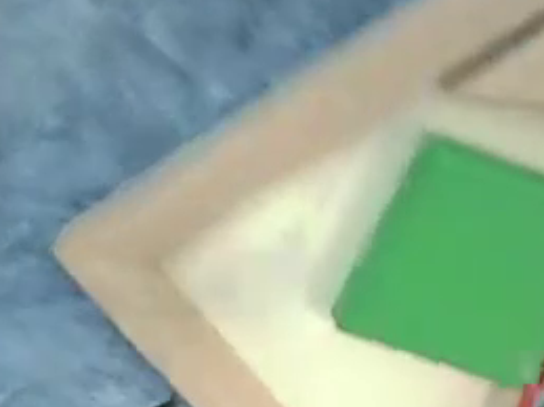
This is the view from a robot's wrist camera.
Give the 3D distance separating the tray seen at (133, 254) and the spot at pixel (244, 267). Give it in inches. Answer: 0.7 in
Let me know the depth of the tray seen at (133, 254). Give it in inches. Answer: 5.8 in
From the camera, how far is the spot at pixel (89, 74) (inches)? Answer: 5.6 in
